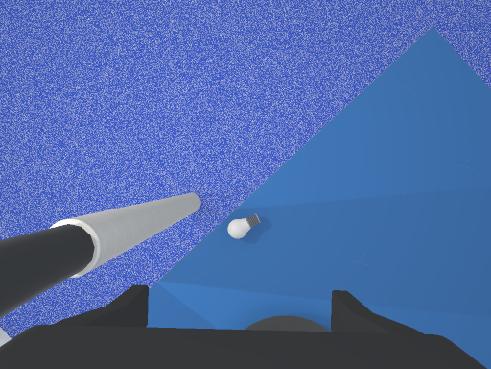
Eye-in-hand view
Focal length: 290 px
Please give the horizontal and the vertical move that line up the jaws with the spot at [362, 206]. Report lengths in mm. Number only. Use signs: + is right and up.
187, 25
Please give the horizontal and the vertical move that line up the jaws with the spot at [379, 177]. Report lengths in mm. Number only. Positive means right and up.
211, 69
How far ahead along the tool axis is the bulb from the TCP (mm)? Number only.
287
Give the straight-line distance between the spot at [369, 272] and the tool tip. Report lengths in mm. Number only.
375
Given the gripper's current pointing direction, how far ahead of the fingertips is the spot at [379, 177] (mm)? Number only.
307
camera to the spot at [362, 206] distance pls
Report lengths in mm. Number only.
446
